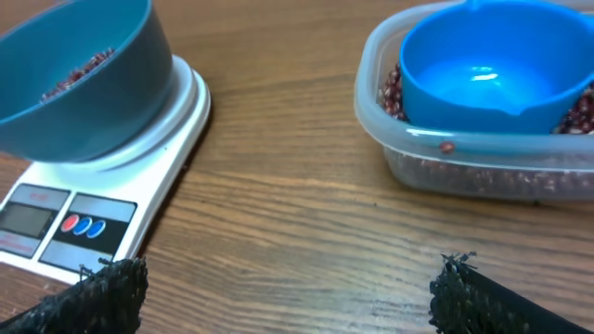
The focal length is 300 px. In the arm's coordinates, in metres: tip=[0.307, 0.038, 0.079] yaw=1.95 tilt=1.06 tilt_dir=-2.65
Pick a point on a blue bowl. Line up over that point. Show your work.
Blue bowl: pixel (69, 129)
Where the gripper would land: (327, 321)
Error right in the image ≈ -0.151 m
Error up in the image ≈ 0.102 m
Image right, in the arm's axes = (cos(yaw), sin(yaw)) = (cos(1.95), sin(1.95)) = (-0.370, 0.929)
Image up, in the arm's axes = (-sin(yaw), cos(yaw)) = (-0.929, -0.370)
Move = error right * image right + error up * image up = -0.151 * (-0.370, 0.929) + 0.102 * (-0.929, -0.370) = (-0.039, -0.178) m
New position = tip + move = (0.307, 0.038) + (-0.039, -0.178) = (0.268, -0.140) m
Length of the move = sqrt((-0.039)^2 + (-0.178)^2) = 0.182 m
Lined up before the move (within 0.02 m)? 0.182 >= 0.02, so no
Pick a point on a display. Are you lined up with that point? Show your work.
Display: pixel (23, 219)
Where the gripper would land: (327, 321)
Error right in the image ≈ -0.244 m
Error up in the image ≈ 0.078 m
Image right, in the arm's axes = (cos(yaw), sin(yaw)) = (cos(1.95), sin(1.95)) = (-0.370, 0.929)
Image up, in the arm's axes = (-sin(yaw), cos(yaw)) = (-0.929, -0.370)
Move = error right * image right + error up * image up = -0.244 * (-0.370, 0.929) + 0.078 * (-0.929, -0.370) = (0.018, -0.256) m
New position = tip + move = (0.307, 0.038) + (0.018, -0.256) = (0.325, -0.218) m
Length of the move = sqrt(0.018^2 + (-0.256)^2) = 0.257 m
Lined up (within 0.02 m)? 0.257 >= 0.02, so no
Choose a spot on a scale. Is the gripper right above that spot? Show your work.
Scale: pixel (79, 207)
Where the gripper would land: (327, 321)
Error right in the image ≈ -0.189 m
Error up in the image ≈ 0.082 m
Image right, in the arm's axes = (cos(yaw), sin(yaw)) = (cos(1.95), sin(1.95)) = (-0.370, 0.929)
Image up, in the arm's axes = (-sin(yaw), cos(yaw)) = (-0.929, -0.370)
Move = error right * image right + error up * image up = -0.189 * (-0.370, 0.929) + 0.082 * (-0.929, -0.370) = (-0.006, -0.206) m
New position = tip + move = (0.307, 0.038) + (-0.006, -0.206) = (0.301, -0.168) m
Length of the move = sqrt((-0.006)^2 + (-0.206)^2) = 0.206 m
Lined up (within 0.02 m)? 0.206 >= 0.02, so no
